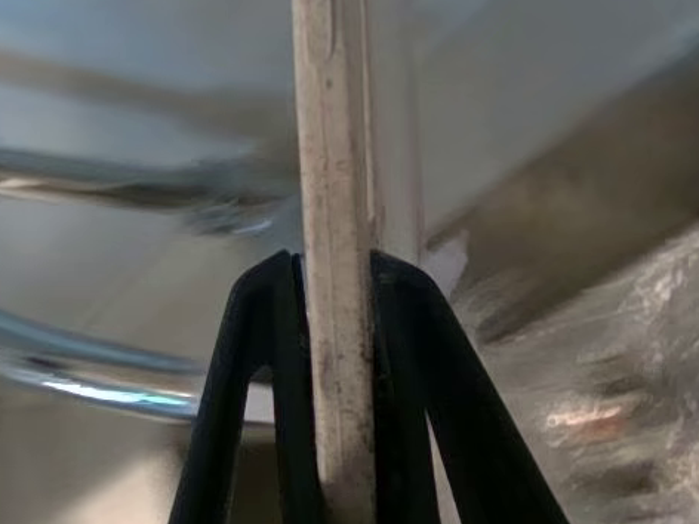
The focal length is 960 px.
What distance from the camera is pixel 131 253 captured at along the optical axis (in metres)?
0.651

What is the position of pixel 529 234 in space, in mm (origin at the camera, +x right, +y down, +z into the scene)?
(97, -14, 542)

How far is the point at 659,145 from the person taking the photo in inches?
18.72

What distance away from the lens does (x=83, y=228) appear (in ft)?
2.001

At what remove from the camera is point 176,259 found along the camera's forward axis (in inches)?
26.57

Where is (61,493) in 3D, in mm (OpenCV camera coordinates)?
(-268, 215, 843)

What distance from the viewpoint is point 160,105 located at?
0.528 meters

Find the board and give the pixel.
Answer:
[316,3]

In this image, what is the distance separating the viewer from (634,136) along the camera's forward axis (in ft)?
1.589

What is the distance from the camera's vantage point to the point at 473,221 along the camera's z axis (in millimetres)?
558

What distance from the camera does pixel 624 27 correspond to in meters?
0.488
